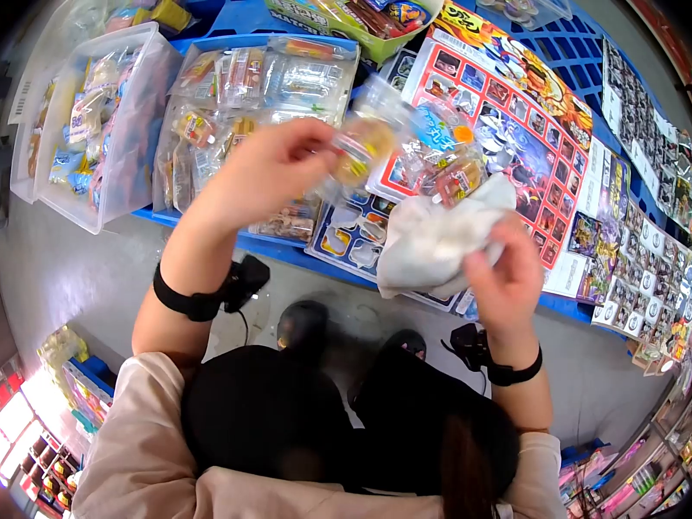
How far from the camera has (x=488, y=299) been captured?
17.8 cm

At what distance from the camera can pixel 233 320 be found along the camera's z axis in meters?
0.61

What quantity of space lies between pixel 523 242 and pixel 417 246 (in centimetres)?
9.2

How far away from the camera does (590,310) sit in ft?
1.37

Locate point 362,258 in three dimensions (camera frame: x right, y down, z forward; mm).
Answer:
(24, -1, 378)

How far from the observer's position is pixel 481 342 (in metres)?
0.26

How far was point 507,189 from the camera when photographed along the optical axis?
0.30m

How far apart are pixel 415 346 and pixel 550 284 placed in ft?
1.01

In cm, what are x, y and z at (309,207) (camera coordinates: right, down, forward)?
(-4.7, -6.8, 33.9)

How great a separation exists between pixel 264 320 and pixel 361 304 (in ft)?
0.74

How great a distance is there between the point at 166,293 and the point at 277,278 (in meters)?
0.36

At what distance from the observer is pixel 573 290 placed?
0.40m

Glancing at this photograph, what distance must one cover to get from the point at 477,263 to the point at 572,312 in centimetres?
48.2

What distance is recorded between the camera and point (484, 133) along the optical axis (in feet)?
0.95

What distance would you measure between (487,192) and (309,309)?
0.37 m

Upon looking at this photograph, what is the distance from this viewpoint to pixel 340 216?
363mm

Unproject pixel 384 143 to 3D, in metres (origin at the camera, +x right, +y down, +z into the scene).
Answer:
(0.030, -0.091, 0.192)

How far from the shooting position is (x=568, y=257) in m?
0.38
